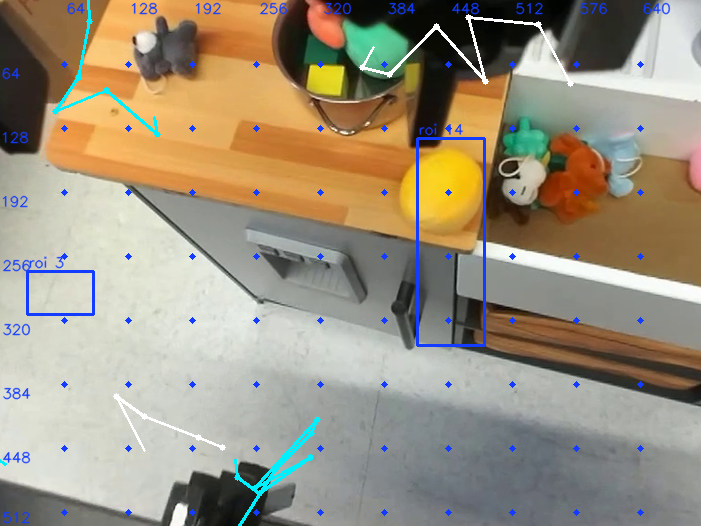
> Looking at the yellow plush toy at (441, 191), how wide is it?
62 mm.
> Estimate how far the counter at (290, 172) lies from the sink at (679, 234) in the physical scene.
348 mm.
